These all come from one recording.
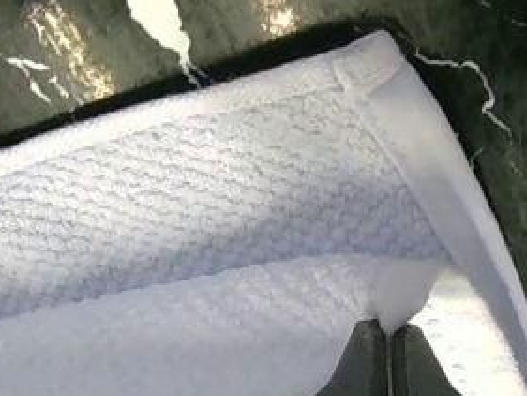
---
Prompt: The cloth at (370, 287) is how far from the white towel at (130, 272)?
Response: 2.6 inches

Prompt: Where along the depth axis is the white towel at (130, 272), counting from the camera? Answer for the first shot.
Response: 8.0 inches

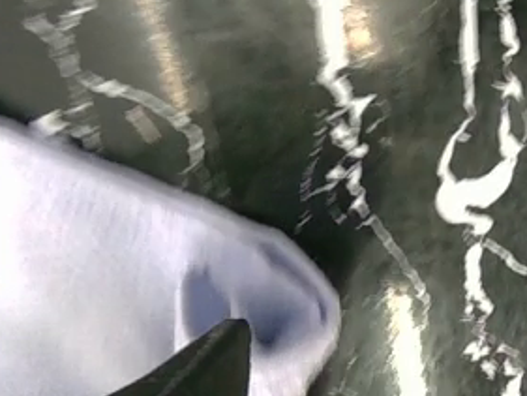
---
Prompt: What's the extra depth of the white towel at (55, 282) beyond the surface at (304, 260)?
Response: 1.5 inches

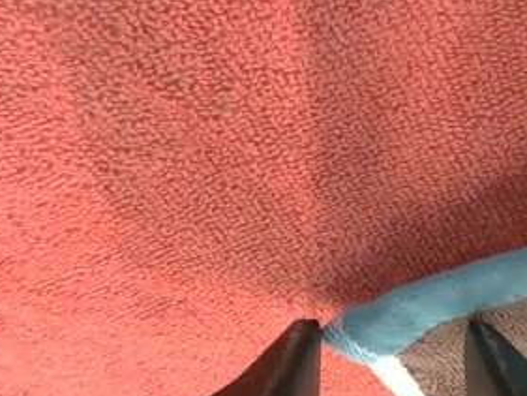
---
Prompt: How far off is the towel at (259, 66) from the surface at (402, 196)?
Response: 1.4 inches

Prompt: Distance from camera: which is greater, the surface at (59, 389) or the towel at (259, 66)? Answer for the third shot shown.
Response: the surface at (59, 389)

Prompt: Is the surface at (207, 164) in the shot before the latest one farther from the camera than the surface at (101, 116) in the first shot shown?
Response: yes

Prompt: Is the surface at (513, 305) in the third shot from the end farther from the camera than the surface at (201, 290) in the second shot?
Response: no

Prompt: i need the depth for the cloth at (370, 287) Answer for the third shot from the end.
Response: 6.8 inches

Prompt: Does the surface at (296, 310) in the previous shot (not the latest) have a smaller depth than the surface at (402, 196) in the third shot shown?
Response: no

